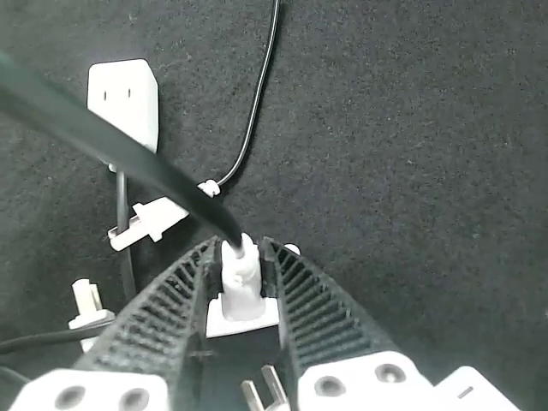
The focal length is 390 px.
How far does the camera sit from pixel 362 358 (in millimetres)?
82

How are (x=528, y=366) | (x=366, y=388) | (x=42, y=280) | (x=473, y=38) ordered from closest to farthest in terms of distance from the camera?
1. (x=366, y=388)
2. (x=528, y=366)
3. (x=42, y=280)
4. (x=473, y=38)

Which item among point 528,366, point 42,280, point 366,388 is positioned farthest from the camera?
point 42,280

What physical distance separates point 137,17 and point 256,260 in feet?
0.598

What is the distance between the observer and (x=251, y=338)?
0.549ft

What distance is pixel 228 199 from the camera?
18.9 cm

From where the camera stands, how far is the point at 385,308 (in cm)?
16.7

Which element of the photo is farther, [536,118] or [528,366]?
[536,118]

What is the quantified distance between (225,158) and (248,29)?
0.081 metres

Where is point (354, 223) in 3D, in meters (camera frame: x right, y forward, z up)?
(0.040, 0.180, -0.011)

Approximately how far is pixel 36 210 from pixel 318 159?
0.466ft

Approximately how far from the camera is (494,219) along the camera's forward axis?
0.177 metres

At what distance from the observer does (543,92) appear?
0.195 metres

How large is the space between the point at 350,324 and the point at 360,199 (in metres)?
0.099

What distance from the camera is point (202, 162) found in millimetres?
196

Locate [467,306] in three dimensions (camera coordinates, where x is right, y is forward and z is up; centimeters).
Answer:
(8.4, 16.5, -4.5)

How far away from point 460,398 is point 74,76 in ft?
0.787

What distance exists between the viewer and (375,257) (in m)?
0.175

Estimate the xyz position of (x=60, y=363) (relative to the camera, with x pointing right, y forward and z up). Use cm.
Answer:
(-9.0, 16.9, -7.1)

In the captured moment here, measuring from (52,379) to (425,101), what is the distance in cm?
19.2

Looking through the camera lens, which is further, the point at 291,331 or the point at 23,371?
the point at 23,371

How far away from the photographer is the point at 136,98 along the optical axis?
188 millimetres
